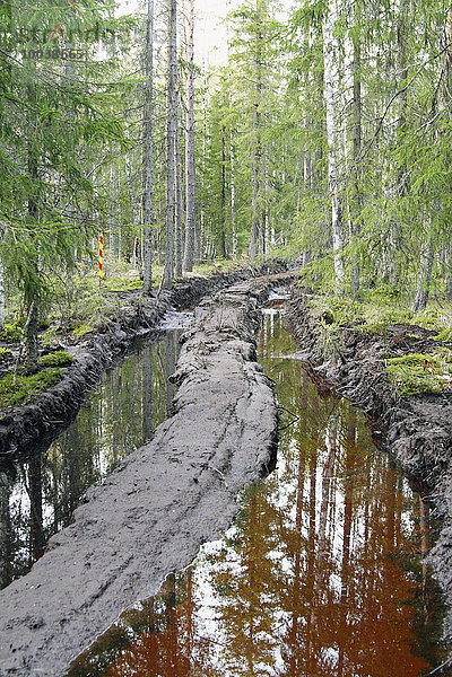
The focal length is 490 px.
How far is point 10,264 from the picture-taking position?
5309 mm

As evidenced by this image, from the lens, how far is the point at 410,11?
731 cm

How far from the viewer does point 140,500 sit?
16.3ft

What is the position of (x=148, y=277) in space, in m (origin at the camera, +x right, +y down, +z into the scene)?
(-2.94, -2.34, 18.75)

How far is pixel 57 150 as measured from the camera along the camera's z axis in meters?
7.68

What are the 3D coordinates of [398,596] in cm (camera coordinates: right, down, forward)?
(137, 205, 393)

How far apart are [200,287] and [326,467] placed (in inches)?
738

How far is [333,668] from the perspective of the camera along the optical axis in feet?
10.6

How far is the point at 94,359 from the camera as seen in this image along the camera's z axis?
1118 centimetres

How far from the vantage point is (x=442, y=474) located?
559 centimetres

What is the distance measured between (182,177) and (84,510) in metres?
33.7

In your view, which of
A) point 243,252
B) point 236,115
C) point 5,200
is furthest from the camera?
point 243,252

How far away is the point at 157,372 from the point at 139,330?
487 cm

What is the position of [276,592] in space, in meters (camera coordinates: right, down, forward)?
(0.40, 2.03, 3.94)

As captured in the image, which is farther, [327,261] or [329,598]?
[327,261]

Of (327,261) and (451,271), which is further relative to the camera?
(327,261)

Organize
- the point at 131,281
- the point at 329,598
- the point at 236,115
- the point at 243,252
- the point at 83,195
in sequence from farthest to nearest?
the point at 243,252 → the point at 236,115 → the point at 131,281 → the point at 83,195 → the point at 329,598

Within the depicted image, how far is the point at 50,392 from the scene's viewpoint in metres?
8.35

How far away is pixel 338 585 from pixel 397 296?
383cm

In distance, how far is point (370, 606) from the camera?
150 inches

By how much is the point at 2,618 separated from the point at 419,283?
4479mm

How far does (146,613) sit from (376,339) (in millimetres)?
7838

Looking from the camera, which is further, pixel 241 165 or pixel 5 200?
pixel 241 165
